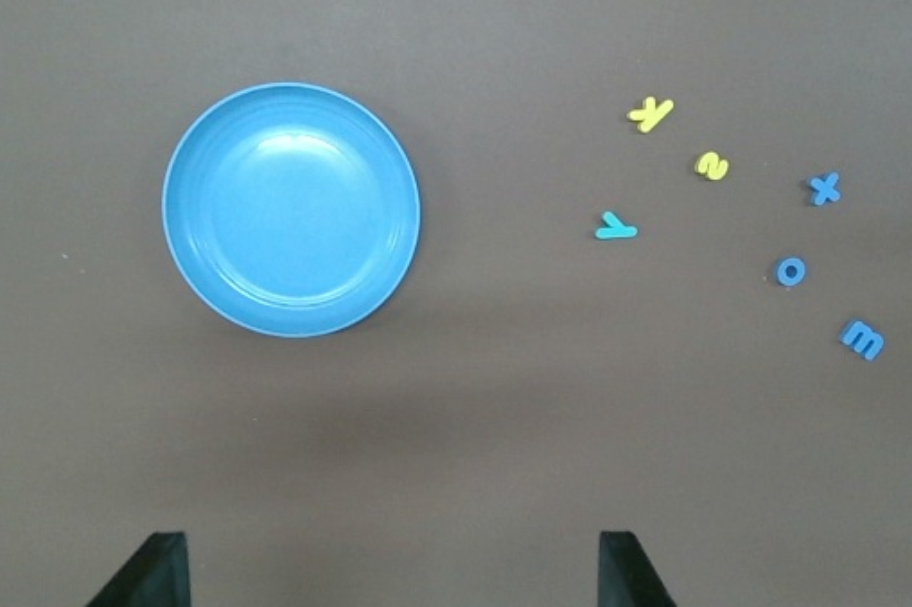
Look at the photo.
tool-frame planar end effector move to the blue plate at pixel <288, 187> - left by 0.111m, up by 0.104m
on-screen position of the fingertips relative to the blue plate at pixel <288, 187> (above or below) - below
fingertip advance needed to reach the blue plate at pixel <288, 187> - 0.397m
